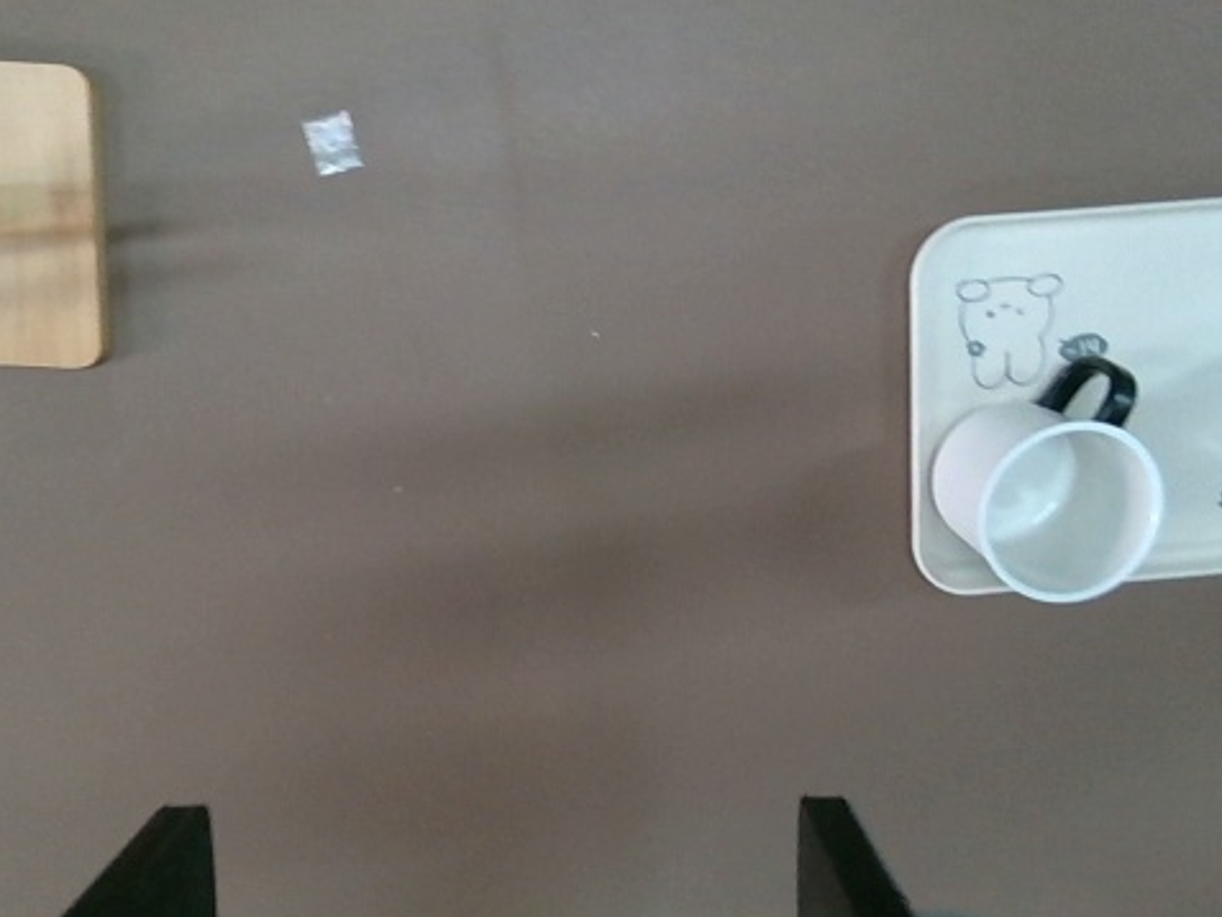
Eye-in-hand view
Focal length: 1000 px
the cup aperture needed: 10.3 cm
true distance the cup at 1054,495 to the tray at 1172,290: 13.2 cm
